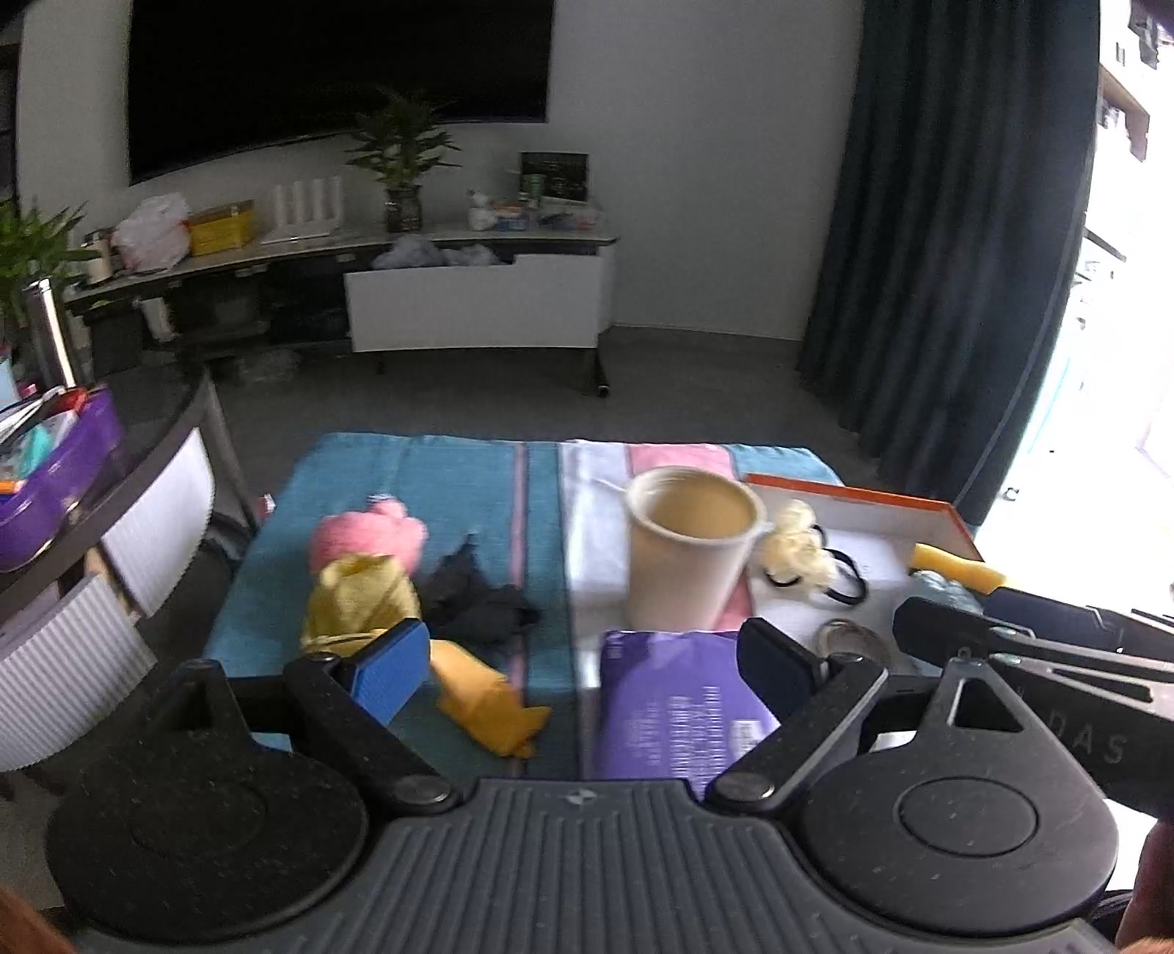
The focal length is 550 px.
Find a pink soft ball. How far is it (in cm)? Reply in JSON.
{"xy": [367, 540], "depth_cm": 35.6}
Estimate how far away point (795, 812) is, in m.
0.057
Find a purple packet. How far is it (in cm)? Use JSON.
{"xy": [676, 705], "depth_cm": 25.3}
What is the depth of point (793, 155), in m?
1.290
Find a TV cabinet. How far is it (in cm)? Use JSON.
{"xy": [478, 301], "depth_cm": 113.2}
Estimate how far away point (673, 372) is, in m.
1.559
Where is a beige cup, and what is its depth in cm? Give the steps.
Position in the image: (694, 551)
Endpoints: (629, 548), (752, 549)
Size in pixels = √((752 - 629)² + (549 - 548)²) = 123 px
Actual size ≈ 7.3 cm
Depth = focal length · actual size / size in pixels = 550 · 7.3 / 123 = 32.6 cm
